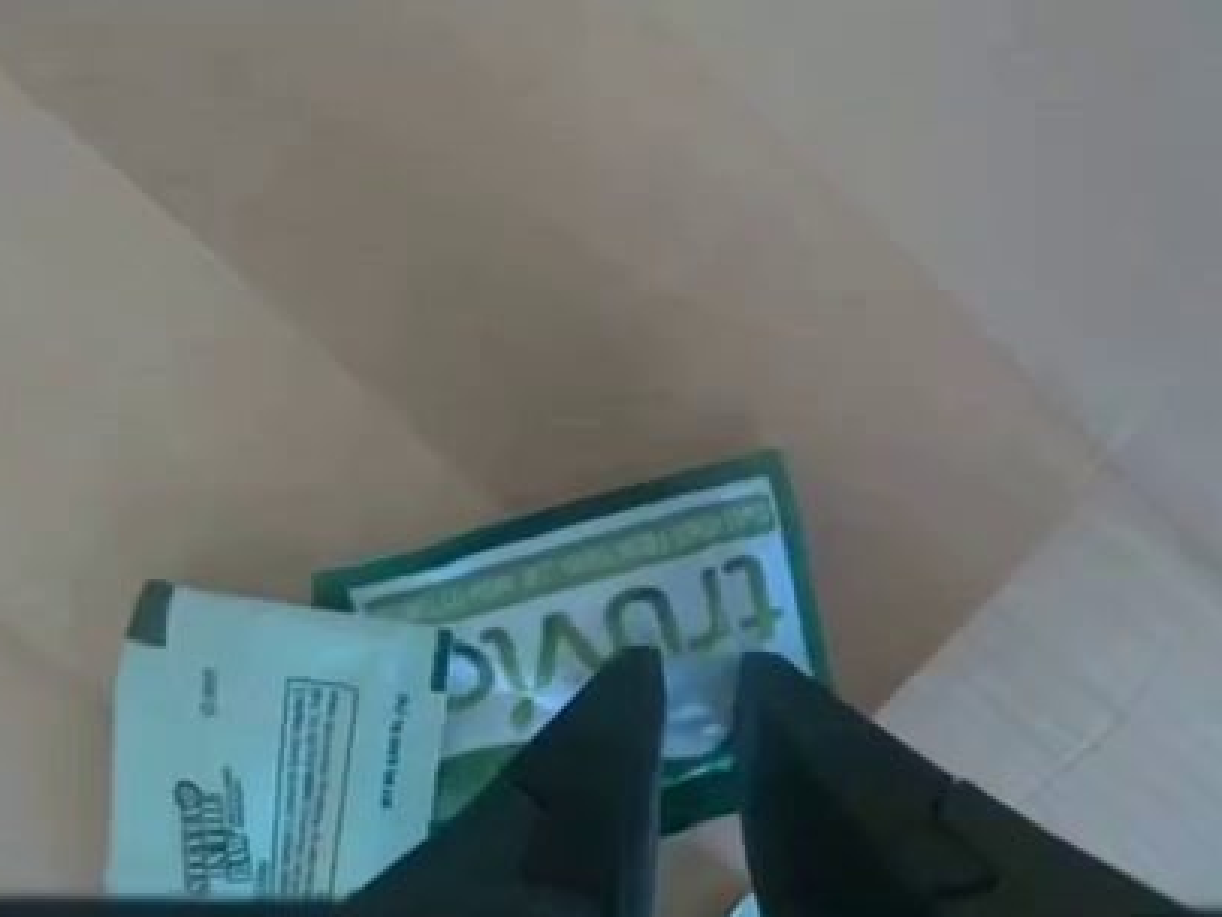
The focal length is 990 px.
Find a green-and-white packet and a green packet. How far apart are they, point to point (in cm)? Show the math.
Green-and-white packet: at (282, 698), depth ≈ 9.1 cm
Green packet: at (656, 562), depth ≈ 9.2 cm
Difference in the image plane ≈ 3.7 cm
Depth difference = 9.2 − 9.1 = 0.1 cm
Straight-line distance = √(difference in the image plane² + depth difference²) = √(3.7² + 0.1²) = 3.7 cm
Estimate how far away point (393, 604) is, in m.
0.094
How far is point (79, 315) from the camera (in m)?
0.097
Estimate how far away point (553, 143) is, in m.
0.093
